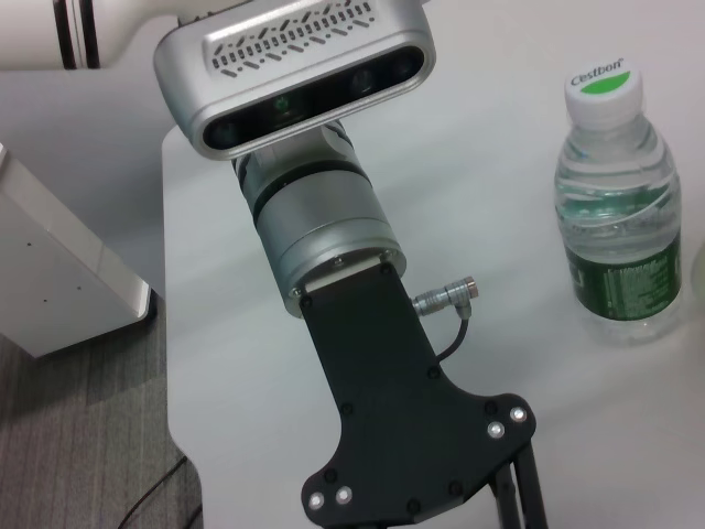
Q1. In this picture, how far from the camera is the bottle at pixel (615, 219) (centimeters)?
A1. Approx. 32.1cm

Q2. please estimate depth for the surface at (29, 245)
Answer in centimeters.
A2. Approx. 131.4cm

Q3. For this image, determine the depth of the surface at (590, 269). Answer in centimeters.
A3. Approx. 35.4cm

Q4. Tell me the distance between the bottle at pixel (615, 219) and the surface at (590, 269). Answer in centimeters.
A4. Approx. 4.1cm

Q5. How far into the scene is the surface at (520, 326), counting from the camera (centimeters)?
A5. Approx. 43.4cm

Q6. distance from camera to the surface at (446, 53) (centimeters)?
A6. Approx. 64.4cm

